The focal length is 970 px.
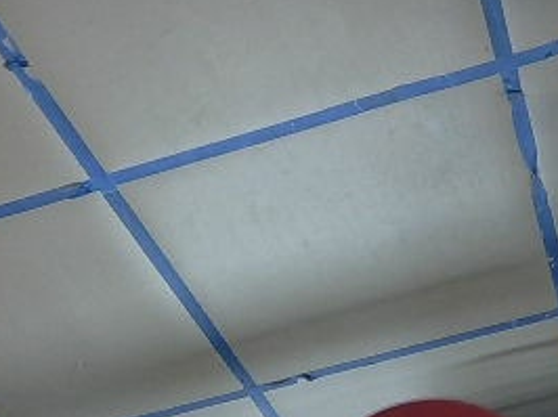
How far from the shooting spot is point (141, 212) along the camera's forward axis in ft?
1.938

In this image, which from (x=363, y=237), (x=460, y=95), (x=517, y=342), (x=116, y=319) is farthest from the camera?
(x=517, y=342)

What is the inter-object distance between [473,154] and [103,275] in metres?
0.246

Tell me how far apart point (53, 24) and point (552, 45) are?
25.9 centimetres

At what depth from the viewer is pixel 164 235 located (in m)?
0.605

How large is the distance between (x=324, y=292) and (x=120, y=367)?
161 mm

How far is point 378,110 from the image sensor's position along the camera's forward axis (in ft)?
1.769

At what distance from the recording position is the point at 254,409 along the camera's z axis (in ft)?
2.470

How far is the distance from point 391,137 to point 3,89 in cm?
21.2

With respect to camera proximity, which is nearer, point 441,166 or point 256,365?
point 441,166

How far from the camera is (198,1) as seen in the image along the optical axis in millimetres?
483

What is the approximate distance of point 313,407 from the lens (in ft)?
2.478

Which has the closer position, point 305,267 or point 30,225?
point 30,225

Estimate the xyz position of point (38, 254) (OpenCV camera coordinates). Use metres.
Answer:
(-0.147, 0.028, 0.612)

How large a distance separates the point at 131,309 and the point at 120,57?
0.209 m

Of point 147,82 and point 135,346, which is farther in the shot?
point 135,346

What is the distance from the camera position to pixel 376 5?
0.489 metres

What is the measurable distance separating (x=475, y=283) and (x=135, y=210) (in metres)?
0.234

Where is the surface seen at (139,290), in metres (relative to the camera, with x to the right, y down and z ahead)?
(-0.090, 0.053, 0.643)

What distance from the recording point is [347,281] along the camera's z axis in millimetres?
647

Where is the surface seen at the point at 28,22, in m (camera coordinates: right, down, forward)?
(-0.123, -0.092, 0.489)

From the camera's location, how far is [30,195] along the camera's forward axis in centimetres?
57.6

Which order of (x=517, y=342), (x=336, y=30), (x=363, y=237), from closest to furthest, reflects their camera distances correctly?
(x=336, y=30)
(x=363, y=237)
(x=517, y=342)
